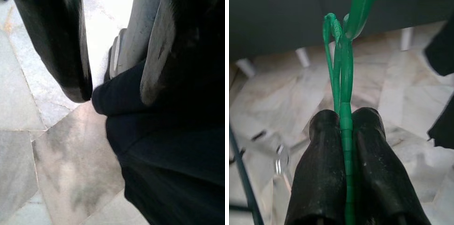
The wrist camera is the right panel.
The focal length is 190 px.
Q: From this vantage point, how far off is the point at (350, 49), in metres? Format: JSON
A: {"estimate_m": 0.090}
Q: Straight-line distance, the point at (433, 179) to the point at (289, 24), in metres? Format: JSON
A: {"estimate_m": 0.872}
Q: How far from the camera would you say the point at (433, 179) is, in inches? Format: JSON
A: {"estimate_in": 28.2}
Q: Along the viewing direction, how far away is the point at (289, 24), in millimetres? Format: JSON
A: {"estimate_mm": 837}
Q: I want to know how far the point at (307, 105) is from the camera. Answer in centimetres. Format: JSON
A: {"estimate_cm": 100.9}
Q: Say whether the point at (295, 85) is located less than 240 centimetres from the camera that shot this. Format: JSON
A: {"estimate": true}
